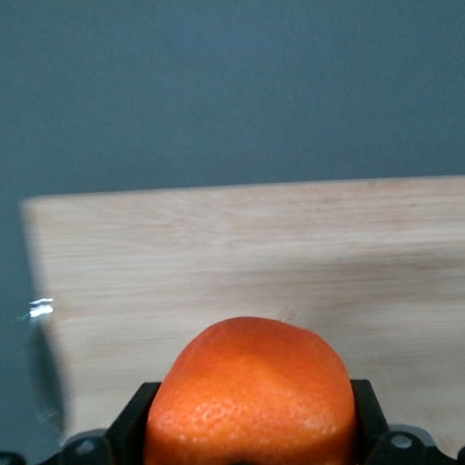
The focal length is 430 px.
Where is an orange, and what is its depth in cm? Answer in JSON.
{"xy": [250, 438], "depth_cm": 11.2}
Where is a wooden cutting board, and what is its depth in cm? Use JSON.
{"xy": [443, 283], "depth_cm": 26.0}
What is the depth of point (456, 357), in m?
0.27
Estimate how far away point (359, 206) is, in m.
0.25
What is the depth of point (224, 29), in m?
0.24
